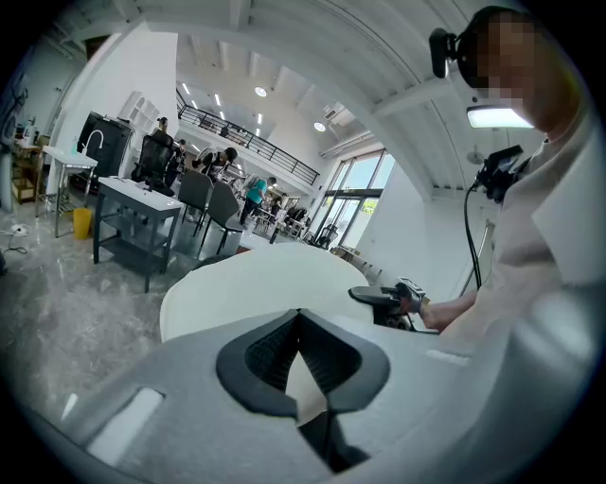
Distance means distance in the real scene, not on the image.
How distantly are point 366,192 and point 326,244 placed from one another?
86.23 inches

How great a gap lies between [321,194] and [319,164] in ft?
5.25

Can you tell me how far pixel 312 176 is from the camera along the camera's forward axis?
664.8 cm

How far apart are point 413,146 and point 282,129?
5.90m

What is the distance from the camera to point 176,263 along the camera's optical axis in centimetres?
126.5

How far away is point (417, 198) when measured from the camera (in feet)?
8.10

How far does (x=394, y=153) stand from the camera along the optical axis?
176.4 centimetres

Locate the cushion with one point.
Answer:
(261, 281)

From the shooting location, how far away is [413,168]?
1832 millimetres

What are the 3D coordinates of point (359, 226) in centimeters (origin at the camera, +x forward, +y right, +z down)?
(412.9, 174.0, -38.0)

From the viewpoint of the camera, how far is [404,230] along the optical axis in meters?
2.55

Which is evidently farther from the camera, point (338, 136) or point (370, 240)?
point (338, 136)

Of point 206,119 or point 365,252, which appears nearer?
point 365,252

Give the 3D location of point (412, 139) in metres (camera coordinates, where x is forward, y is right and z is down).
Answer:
(1.595, 1.691, -1.525)

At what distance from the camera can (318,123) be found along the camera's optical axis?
16.760 feet

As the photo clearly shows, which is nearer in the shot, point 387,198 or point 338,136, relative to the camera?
point 387,198

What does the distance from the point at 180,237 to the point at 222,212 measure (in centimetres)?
94.7

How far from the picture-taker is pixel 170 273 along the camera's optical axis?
114.3 cm
